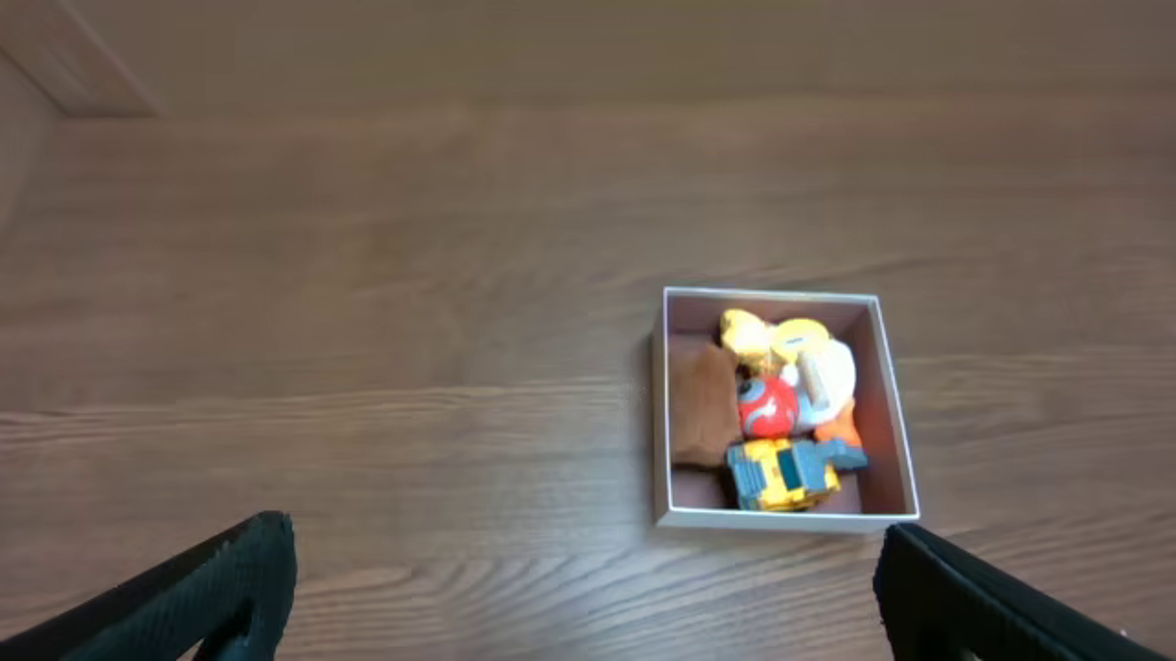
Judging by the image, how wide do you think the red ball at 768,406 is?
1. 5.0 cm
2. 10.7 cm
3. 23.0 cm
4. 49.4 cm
1. 5.0 cm
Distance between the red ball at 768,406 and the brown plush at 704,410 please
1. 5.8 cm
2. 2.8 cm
1. 5.8 cm
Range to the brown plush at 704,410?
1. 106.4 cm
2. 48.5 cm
2. 48.5 cm
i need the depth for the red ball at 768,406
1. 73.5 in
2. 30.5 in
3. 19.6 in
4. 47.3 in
3. 19.6 in
